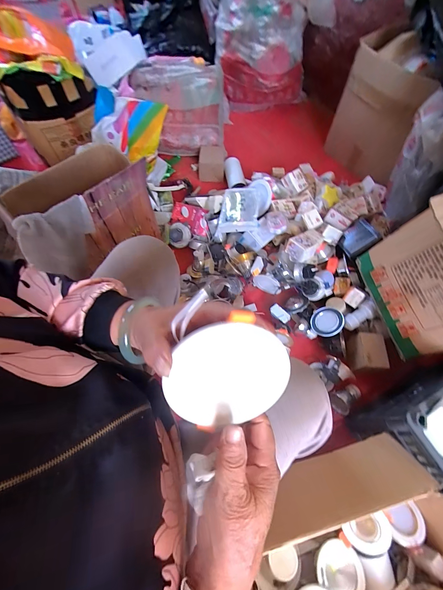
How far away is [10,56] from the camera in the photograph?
42.22 inches

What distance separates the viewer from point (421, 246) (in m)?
0.624

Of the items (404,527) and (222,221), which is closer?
(404,527)

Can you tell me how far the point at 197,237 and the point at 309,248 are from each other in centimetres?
42.6

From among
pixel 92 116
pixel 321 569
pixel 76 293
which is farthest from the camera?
pixel 92 116

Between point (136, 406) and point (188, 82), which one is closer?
point (136, 406)

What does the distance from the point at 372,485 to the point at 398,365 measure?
0.440 meters

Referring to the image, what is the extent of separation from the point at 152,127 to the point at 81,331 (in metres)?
1.048

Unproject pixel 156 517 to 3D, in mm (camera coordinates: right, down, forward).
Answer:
(-51, 173, 201)

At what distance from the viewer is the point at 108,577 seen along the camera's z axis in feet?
0.522

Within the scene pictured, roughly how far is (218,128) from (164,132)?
0.843 feet

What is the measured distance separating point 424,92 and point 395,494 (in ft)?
3.891

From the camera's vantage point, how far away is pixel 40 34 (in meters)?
1.145

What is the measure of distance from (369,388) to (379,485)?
373 mm

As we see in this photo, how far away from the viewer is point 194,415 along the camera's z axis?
0.727ft

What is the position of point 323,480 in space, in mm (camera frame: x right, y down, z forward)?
(201, 367, 511)

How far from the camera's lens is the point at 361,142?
113.0cm

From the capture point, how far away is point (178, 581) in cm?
19.7

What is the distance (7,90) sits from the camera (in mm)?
986

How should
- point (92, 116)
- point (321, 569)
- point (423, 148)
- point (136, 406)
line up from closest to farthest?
1. point (136, 406)
2. point (321, 569)
3. point (423, 148)
4. point (92, 116)

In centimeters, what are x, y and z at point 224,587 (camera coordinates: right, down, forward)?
(0.2, 20.8, 18.4)

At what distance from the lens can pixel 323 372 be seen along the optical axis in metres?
0.792

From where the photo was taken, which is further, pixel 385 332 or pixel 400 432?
pixel 385 332
